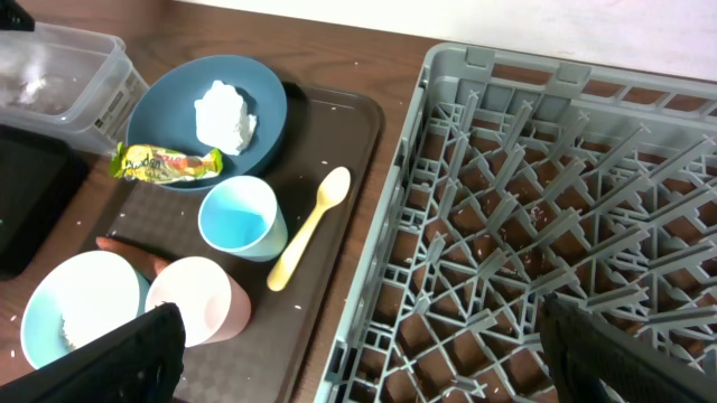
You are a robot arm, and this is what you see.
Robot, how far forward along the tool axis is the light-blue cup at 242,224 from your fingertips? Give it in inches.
10.7 in
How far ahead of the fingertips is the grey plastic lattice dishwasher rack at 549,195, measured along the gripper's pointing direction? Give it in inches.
11.3 in
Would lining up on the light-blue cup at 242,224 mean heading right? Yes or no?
No
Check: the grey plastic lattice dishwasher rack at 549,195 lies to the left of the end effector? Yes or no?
No
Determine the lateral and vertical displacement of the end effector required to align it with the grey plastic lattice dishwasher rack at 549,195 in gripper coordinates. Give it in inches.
Right: 8.2 in, then down: 3.4 in
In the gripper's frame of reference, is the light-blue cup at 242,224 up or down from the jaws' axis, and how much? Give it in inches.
Down: 4.6 in
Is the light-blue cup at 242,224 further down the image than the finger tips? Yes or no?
No
